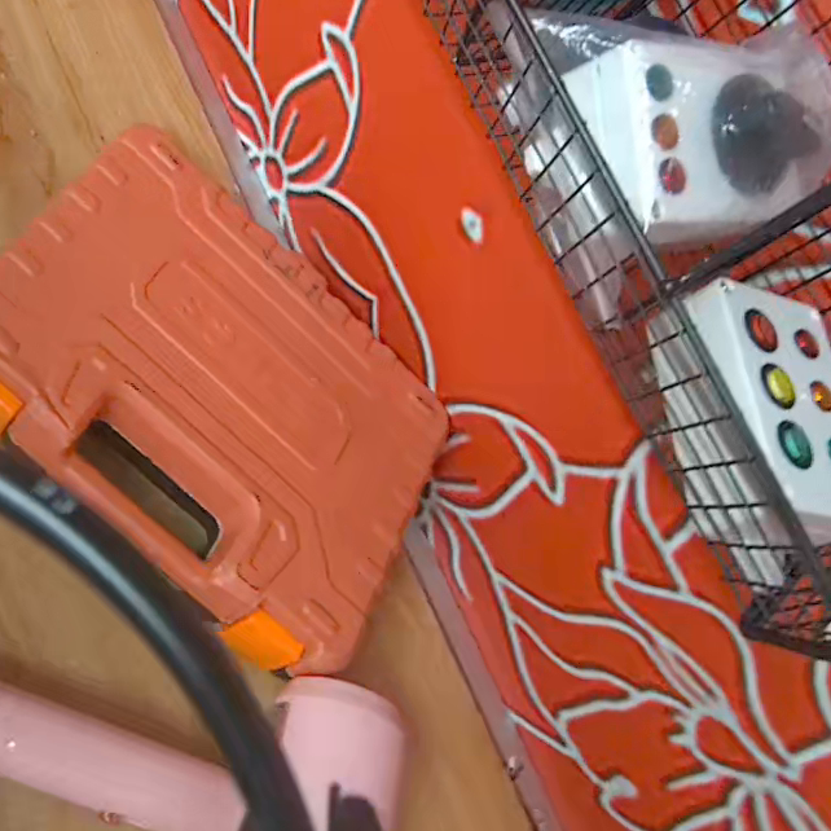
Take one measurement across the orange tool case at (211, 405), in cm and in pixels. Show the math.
Real size: about 24.8 cm
Edge pixels: (23, 238), (388, 562)
Size in the image = sqrt((388 - 23)^2 + (562 - 238)^2) = 488 px
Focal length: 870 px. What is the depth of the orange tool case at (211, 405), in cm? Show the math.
Depth = focal length * real size / size in the image = 870 * 24.8 / 488 = 44.2 cm
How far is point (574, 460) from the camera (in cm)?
55.0
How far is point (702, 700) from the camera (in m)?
0.535
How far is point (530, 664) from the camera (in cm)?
61.4
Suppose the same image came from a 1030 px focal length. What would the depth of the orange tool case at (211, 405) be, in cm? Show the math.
Depth = focal length * real size / size in the image = 1030 * 24.8 / 488 = 52.3 cm
